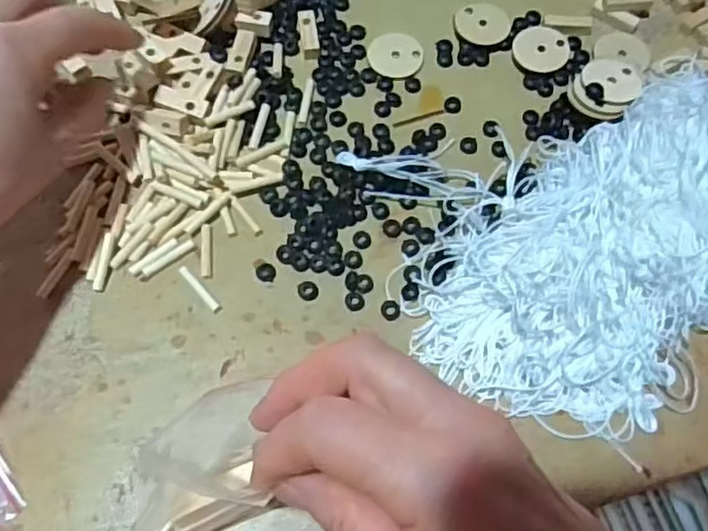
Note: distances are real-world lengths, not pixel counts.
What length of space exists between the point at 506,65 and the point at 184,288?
236mm

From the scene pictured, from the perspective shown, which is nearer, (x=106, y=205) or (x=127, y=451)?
(x=127, y=451)

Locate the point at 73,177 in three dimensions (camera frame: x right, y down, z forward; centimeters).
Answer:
(-15.9, -5.0, 37.7)

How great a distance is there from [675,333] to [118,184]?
305 mm

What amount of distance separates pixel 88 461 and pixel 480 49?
320mm

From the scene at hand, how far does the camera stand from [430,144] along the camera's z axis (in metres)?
0.385

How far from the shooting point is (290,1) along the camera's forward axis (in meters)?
0.423

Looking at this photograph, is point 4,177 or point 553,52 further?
point 553,52

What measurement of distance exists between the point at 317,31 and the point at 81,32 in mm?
153

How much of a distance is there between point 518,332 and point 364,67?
0.190 meters

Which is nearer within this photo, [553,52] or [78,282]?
[78,282]

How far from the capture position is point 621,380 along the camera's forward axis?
12.75 inches

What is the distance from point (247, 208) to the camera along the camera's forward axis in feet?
1.206

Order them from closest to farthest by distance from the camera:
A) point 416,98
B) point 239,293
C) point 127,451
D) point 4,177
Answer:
point 4,177 < point 127,451 < point 239,293 < point 416,98

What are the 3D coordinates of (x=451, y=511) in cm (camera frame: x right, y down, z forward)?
(2.7, 6.8, 18.3)

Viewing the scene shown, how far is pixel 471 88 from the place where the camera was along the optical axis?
1.321 ft

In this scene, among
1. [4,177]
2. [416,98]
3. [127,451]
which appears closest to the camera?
[4,177]

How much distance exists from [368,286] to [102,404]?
0.145 meters

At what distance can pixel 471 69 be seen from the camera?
16.09 inches

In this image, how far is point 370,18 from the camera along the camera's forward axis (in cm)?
42.1

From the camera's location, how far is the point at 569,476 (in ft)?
1.034

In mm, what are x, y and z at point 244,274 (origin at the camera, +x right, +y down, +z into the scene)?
(-58, 5, 354)

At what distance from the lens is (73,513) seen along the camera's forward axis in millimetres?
310
